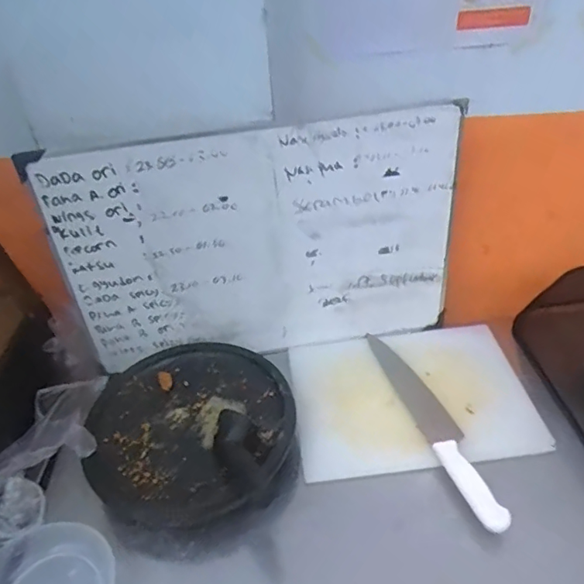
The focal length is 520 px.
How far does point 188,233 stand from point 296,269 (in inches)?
7.02

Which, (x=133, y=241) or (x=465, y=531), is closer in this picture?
(x=465, y=531)

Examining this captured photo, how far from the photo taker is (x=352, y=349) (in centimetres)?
89.5

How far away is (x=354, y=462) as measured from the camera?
0.720 meters

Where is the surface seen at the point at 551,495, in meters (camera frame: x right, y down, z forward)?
(0.338, 0.265, 0.683)

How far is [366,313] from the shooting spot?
0.896 m

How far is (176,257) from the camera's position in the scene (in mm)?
791

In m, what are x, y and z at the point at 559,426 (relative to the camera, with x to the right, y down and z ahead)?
(0.390, 0.196, 0.763)

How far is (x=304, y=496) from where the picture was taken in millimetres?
708

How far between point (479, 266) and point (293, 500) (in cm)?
57.3

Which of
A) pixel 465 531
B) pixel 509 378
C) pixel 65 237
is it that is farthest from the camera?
pixel 509 378

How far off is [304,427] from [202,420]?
149 mm

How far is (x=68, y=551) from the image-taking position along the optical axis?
66.3cm

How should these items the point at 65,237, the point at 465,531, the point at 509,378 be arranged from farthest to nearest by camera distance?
1. the point at 509,378
2. the point at 65,237
3. the point at 465,531

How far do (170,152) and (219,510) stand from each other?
0.471m

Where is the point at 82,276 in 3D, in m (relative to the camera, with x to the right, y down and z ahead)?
(-0.314, -0.023, 0.786)

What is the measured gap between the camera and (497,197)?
3.066ft

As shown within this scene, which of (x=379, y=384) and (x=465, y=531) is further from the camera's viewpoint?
(x=379, y=384)

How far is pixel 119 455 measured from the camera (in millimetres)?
731

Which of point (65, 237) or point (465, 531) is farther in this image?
point (65, 237)

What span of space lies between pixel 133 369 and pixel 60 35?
1.588 ft

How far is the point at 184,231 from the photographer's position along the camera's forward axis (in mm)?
770

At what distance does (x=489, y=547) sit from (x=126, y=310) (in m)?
0.615
